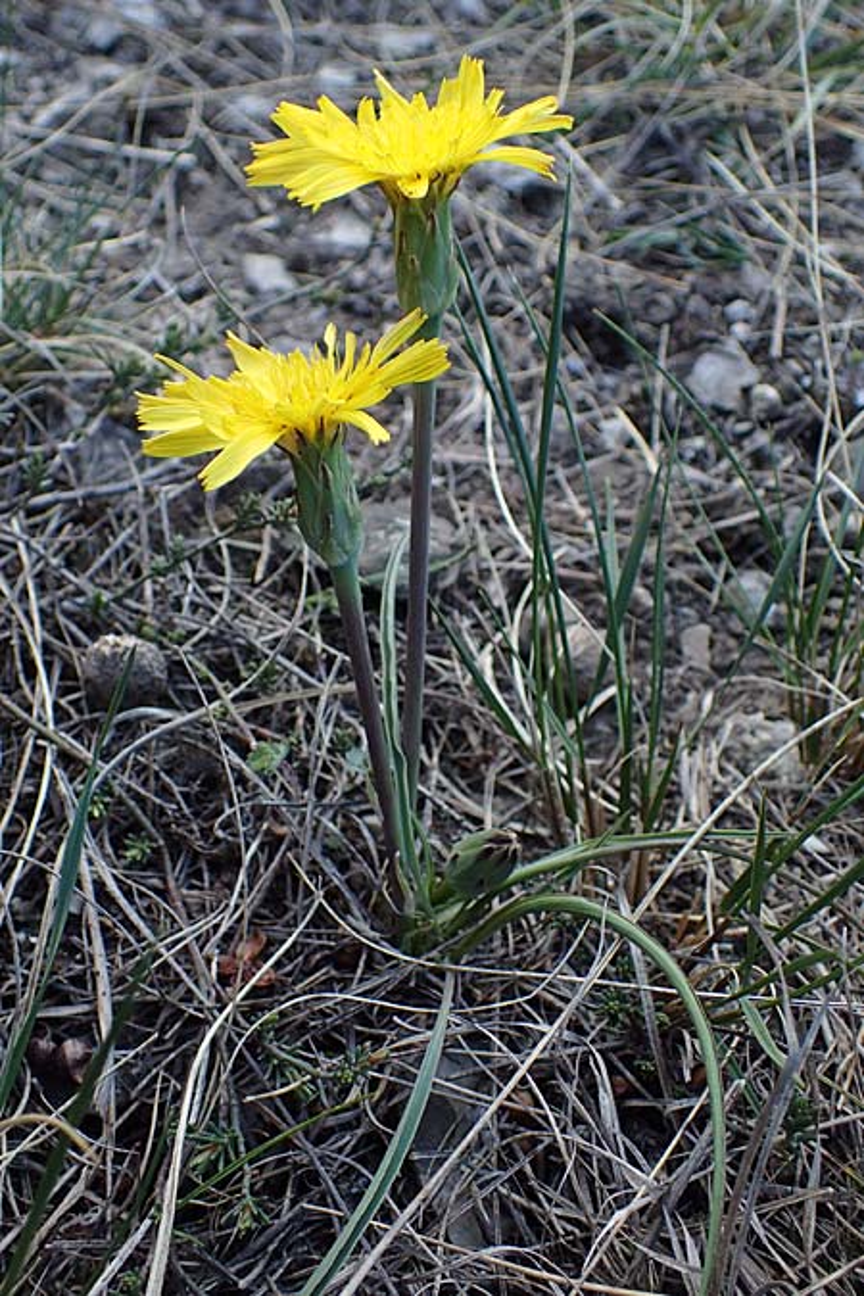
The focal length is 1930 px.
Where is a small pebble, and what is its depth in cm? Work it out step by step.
Pixel: (114, 665)
Endpoints: (81, 665), (166, 676)
Size in the image = sqrt((166 - 81)^2 + (676 - 665)^2) = 86 px
True size ≈ 1.4 cm
Distance = focal length * true size / size in the image = 1930 * 1.4 / 86 = 31.4 cm
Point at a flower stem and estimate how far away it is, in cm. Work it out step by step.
Pixel: (417, 578)
Endpoints: (413, 801), (429, 321)
Size in the image = sqrt((429 - 413)^2 + (801 - 321)^2) = 480 px
True size ≈ 6.6 cm
Distance = focal length * true size / size in the image = 1930 * 6.6 / 480 = 26.5 cm
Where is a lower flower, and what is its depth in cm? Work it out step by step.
Pixel: (285, 398)
Endpoints: (143, 444), (446, 352)
Size in the image = sqrt((446 - 143)^2 + (444 - 352)^2) = 317 px
True size ≈ 3.9 cm
Distance = focal length * true size / size in the image = 1930 * 3.9 / 317 = 23.7 cm
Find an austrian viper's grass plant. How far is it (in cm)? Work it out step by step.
Pixel: (421, 244)
Endpoints: (381, 77), (415, 792)
Size in the image = sqrt((415 - 381)^2 + (792 - 77)^2) = 716 px
True size ≈ 9.1 cm
Distance = focal length * true size / size in the image = 1930 * 9.1 / 716 = 24.5 cm
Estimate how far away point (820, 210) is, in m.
0.423
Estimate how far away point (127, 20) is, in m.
0.459
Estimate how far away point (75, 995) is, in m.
0.284
